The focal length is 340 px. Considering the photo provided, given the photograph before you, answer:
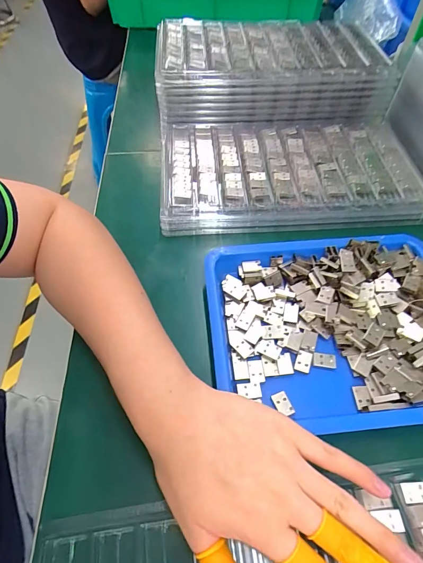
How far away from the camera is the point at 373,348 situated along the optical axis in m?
0.275

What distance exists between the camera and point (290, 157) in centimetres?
41.0

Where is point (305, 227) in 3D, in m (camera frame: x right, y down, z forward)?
(0.103, -0.060, 0.376)

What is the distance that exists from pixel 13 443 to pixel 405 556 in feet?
1.248

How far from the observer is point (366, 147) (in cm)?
41.8

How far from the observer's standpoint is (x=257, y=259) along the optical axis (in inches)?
13.04

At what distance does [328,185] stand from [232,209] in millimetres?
115

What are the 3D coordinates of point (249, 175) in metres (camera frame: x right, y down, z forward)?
(0.043, -0.119, 0.385)

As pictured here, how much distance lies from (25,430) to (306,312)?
35.0cm

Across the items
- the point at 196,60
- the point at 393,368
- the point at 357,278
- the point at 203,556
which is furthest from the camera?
the point at 196,60

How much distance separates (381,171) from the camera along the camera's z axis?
393 mm

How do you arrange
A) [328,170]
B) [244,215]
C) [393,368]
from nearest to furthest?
[393,368], [244,215], [328,170]

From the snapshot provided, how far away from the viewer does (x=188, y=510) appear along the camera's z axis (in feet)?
0.644

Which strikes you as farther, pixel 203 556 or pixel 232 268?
pixel 232 268

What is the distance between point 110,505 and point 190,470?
7.4 centimetres

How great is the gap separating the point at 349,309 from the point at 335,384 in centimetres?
6.6

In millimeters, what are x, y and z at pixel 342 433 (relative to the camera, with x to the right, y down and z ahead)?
(90, 104, 235)

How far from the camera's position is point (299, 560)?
0.598 ft

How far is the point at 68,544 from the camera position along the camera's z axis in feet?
0.693

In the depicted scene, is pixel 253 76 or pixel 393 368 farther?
pixel 253 76

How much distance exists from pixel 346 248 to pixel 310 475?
206 mm

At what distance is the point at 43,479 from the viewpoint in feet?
1.232

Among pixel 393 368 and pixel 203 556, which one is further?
pixel 393 368
